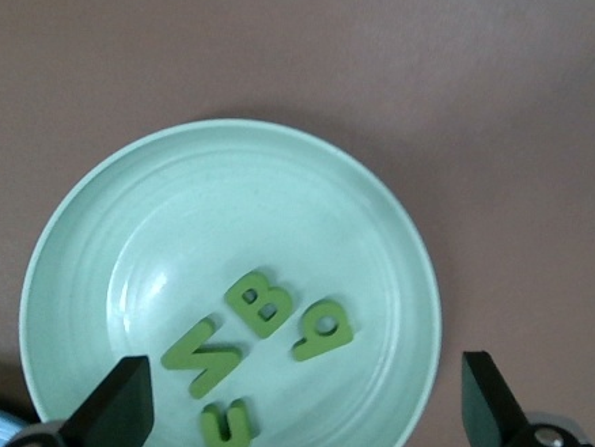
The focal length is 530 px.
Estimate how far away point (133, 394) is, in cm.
13.3
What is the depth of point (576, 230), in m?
0.28
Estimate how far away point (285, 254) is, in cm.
26.9
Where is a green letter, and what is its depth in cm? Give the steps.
Pixel: (185, 356)
Opposite edges: (181, 337), (222, 379)
Span in the image = sqrt((222 - 181)**2 + (379 - 337)**2) = 59 px
Real span ~ 3.0 cm
Depth = focal length * real span / span in the image = 530 * 3.0 / 59 = 26.9 cm
